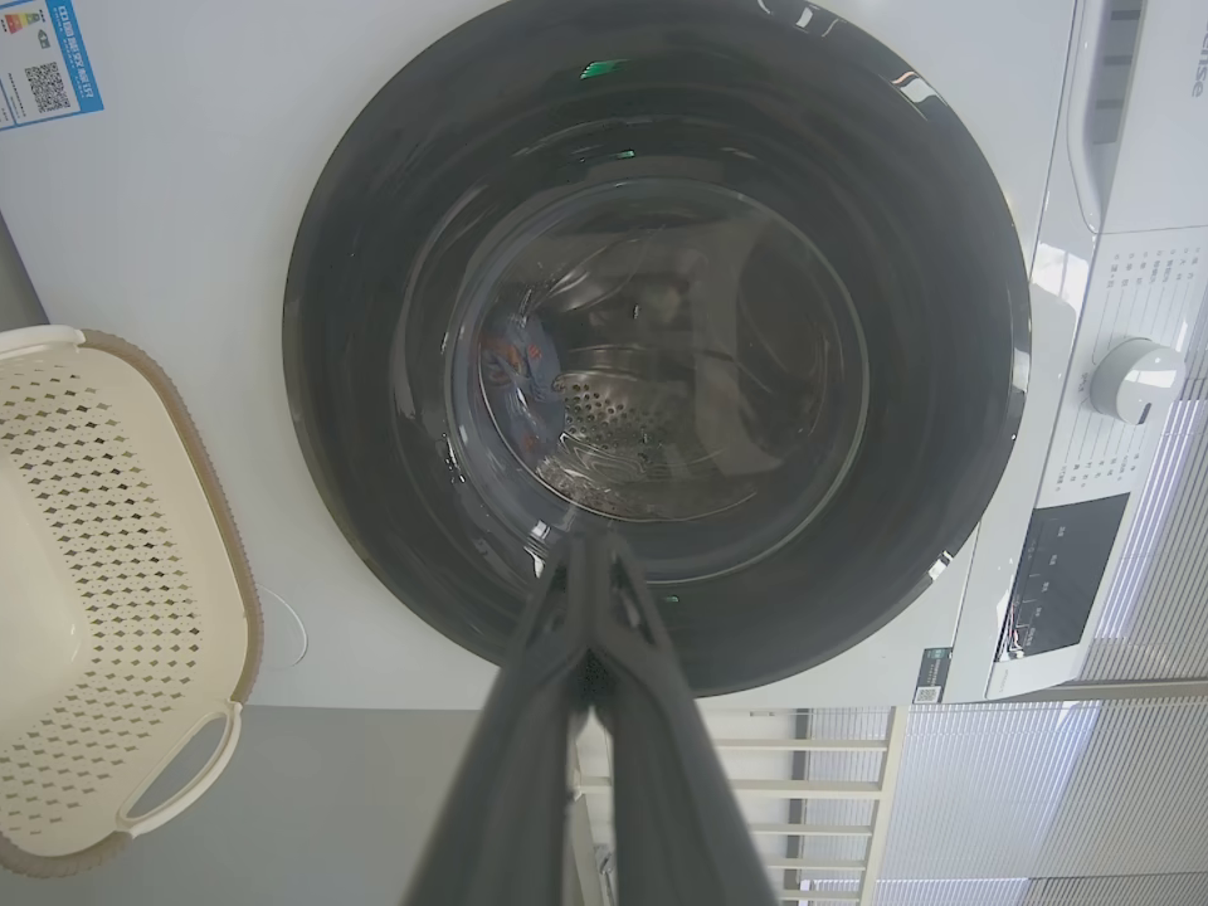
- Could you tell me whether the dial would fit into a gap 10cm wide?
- yes
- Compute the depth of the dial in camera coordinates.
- approx. 39.6cm
